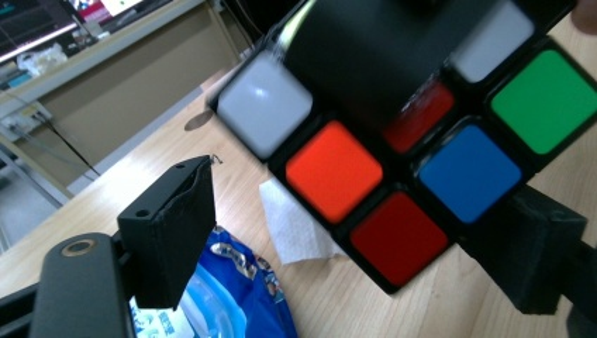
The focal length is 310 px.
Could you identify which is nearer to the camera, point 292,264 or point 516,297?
point 516,297

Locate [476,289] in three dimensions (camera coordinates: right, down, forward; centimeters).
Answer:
(9.0, 6.1, 15.1)

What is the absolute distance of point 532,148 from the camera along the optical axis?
0.07m

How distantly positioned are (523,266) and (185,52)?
5.933 ft

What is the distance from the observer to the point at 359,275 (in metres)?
0.18

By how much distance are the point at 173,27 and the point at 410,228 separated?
5.868 feet

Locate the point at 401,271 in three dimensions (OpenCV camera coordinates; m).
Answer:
(0.028, 0.027, 0.080)

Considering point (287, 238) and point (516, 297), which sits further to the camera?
point (287, 238)

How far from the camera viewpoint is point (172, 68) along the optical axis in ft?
5.24

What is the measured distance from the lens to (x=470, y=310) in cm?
14.6

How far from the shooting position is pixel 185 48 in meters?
1.63

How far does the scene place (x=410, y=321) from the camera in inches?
5.98

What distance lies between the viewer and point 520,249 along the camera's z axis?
7.1cm

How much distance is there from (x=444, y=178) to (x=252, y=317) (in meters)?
0.12

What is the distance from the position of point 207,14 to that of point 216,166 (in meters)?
1.64

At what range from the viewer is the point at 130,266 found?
6.5cm

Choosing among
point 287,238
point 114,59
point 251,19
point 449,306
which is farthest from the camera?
point 114,59
